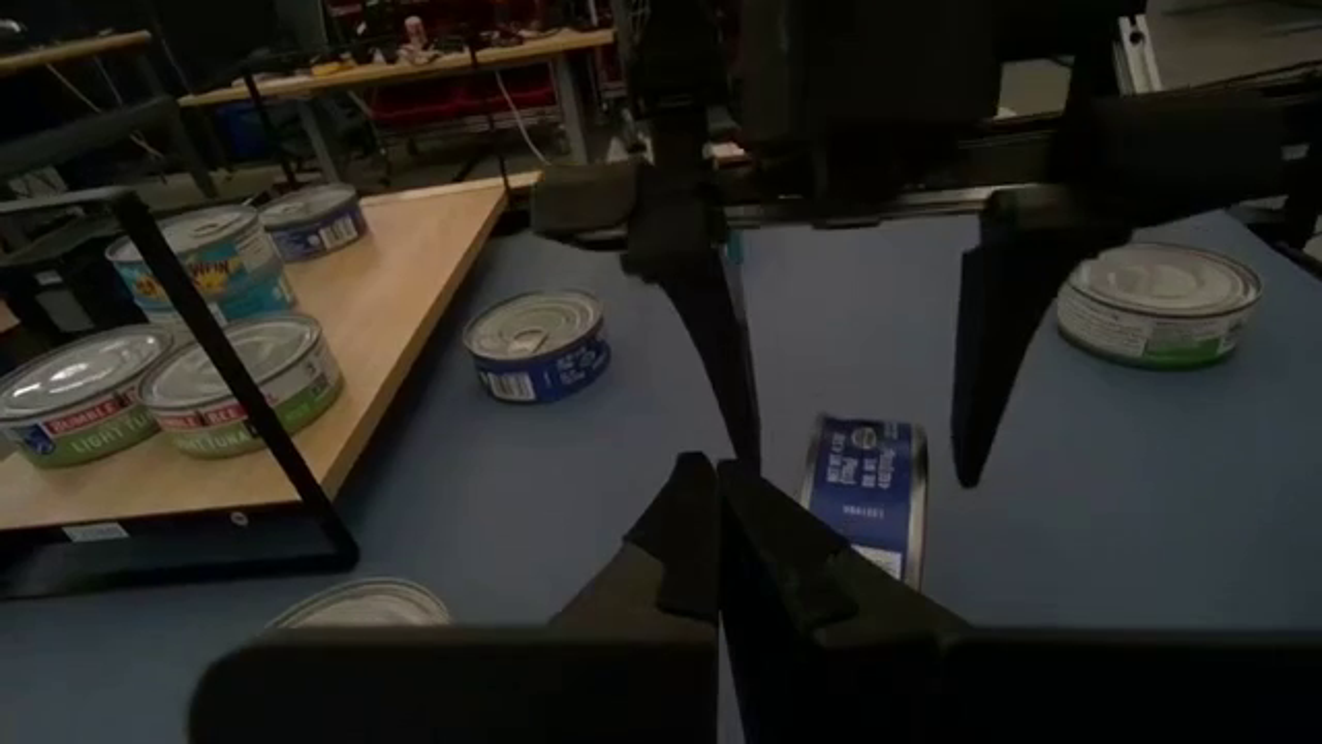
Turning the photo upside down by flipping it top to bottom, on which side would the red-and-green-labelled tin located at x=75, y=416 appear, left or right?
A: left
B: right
A
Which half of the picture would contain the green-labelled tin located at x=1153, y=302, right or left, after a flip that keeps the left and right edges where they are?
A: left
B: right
B
